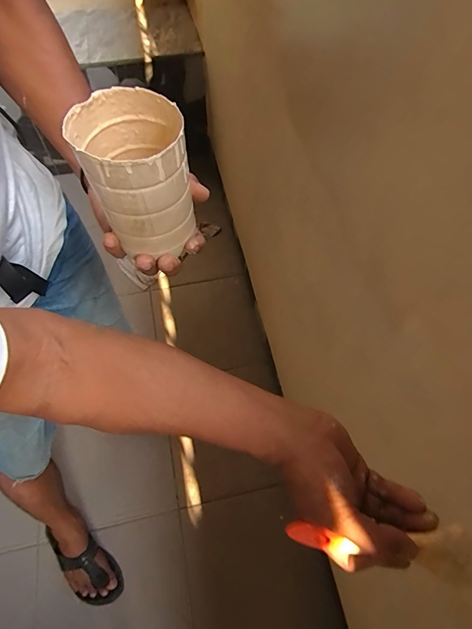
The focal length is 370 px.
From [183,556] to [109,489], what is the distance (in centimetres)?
28.1

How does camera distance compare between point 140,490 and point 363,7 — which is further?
point 140,490

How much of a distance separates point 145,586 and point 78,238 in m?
0.946

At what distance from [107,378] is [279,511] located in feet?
3.063

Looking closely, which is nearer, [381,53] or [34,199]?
[381,53]

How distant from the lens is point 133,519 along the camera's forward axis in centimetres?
105.9

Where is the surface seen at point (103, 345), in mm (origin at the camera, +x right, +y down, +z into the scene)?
(-119, 28, 332)

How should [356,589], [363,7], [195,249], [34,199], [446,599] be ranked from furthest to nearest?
[356,589] → [446,599] → [34,199] → [363,7] → [195,249]

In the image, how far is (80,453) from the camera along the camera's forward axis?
1.121 meters

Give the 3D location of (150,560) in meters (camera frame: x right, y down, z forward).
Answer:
(-0.236, 0.679, 1.017)

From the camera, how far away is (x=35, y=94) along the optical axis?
0.379m

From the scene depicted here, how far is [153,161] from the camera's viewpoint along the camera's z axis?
10.55 inches

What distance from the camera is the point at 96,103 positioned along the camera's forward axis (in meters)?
0.296

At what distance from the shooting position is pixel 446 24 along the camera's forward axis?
1.205ft

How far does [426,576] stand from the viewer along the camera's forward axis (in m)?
0.636

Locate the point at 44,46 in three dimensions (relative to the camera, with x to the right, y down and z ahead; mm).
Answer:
(-192, -269, 371)

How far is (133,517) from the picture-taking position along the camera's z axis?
106.1 cm

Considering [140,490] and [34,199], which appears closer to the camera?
[34,199]

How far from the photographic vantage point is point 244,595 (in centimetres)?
95.5

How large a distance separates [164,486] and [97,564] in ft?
0.812

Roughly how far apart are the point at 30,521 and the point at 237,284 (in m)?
1.027

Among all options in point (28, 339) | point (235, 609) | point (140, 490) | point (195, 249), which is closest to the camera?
point (28, 339)

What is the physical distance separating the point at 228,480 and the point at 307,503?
902 mm
